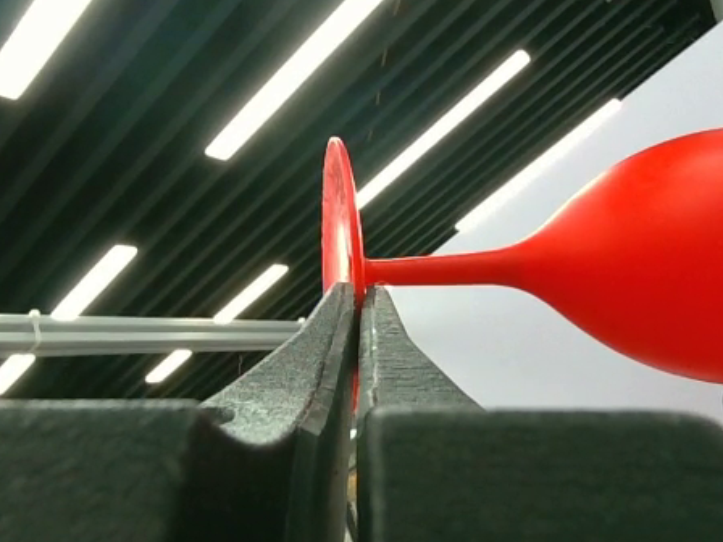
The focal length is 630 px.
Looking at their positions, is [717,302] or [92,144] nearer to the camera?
[717,302]

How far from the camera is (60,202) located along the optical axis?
6.902 feet

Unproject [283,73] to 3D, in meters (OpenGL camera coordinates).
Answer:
(-0.256, 0.648, -2.024)

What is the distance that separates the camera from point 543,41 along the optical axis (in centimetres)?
253.7

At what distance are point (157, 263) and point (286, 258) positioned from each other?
2.222ft

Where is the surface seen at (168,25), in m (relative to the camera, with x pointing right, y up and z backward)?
(-0.540, 0.690, -1.727)

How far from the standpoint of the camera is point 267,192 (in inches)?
102.06

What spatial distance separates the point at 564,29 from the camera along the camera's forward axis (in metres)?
2.535

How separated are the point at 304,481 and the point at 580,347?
2.561ft

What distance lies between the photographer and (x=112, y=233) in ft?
7.755

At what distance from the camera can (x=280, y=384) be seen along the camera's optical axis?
9.0cm

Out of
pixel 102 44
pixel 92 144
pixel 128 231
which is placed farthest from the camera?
pixel 128 231

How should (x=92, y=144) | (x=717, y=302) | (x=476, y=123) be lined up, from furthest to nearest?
1. (x=476, y=123)
2. (x=92, y=144)
3. (x=717, y=302)

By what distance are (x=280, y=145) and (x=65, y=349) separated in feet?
6.004

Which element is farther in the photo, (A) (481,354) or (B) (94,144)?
(B) (94,144)

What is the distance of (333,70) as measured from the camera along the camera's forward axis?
216.0cm

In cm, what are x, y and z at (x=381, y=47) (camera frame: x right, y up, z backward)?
(7.1, 78.7, -215.6)

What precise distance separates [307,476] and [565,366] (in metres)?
0.784

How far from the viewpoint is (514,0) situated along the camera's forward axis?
2.243 metres

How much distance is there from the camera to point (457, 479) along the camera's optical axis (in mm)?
33

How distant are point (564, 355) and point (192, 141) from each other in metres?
1.682

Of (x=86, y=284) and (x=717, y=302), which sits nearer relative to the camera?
(x=717, y=302)

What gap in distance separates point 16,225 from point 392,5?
1459mm
